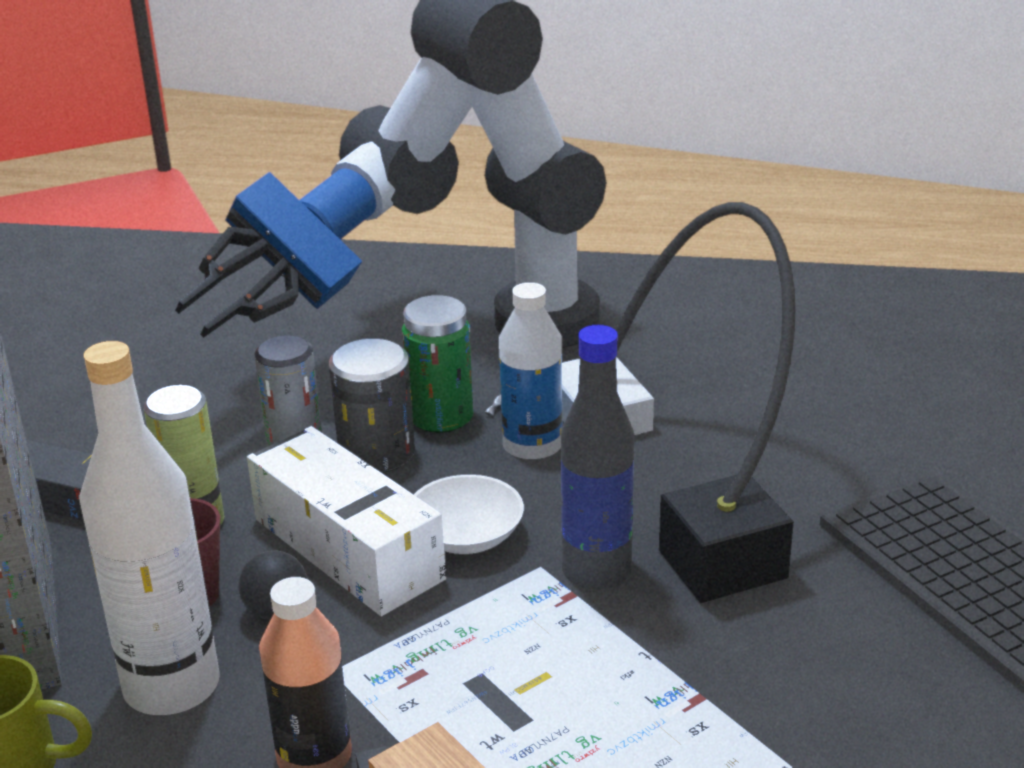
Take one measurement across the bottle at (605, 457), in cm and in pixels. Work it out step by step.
Actual size ≈ 5.8 cm
Edge pixels: (561, 457), (633, 457)
Apparent size = 633 - 561 = 72 px
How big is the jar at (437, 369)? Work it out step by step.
Actual size ≈ 13.4 cm
Edge pixels: (434, 296), (440, 432)
Apparent size = √((440 - 434)² + (432 - 296)²) = 136 px
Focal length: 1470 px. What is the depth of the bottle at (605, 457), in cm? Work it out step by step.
Depth = focal length · actual size / apparent size = 1470 · 5.8 / 72 = 118.4 cm
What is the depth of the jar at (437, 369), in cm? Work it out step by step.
Depth = focal length · actual size / apparent size = 1470 · 13.4 / 136 = 144.8 cm
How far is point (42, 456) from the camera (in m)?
1.372
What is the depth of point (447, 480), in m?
1.339
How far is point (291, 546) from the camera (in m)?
1.306
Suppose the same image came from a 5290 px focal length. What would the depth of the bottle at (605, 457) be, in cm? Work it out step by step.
Depth = focal length · actual size / apparent size = 5290 · 5.8 / 72 = 426.1 cm
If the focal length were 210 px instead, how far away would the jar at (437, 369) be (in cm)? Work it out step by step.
Depth = focal length · actual size / apparent size = 210 · 13.4 / 136 = 20.7 cm
